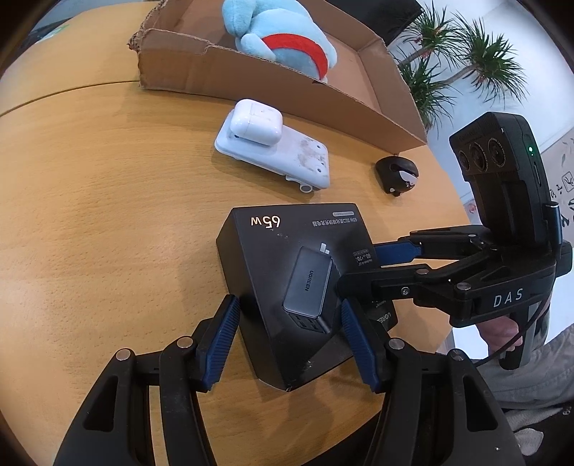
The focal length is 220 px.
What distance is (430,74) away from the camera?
3.660 ft

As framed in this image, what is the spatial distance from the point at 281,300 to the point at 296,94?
0.663 ft

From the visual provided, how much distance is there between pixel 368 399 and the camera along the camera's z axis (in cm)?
15.9

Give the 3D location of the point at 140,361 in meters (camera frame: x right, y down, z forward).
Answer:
(-0.058, 0.050, 0.061)

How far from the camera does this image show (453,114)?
4.080 feet

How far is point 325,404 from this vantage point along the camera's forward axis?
0.14 metres

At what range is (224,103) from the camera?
19.5 cm

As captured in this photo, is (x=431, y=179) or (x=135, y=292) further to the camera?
(x=431, y=179)

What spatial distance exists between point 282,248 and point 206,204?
0.07 meters

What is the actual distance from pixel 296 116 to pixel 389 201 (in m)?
0.17

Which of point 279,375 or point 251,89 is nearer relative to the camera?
point 279,375

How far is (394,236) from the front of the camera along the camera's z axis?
0.26 meters

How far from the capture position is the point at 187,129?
0.537ft

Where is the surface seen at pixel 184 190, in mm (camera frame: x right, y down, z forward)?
(-75, -32, 146)

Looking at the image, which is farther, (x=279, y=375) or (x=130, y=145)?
(x=130, y=145)

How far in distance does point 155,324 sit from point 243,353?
6.0cm

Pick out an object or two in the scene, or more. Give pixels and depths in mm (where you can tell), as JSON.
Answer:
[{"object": "wooden table", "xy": [89, 214]}, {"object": "open cardboard box", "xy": [250, 79], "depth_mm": 169}, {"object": "blue plush toy", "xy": [276, 32]}]

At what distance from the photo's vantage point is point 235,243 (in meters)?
0.12
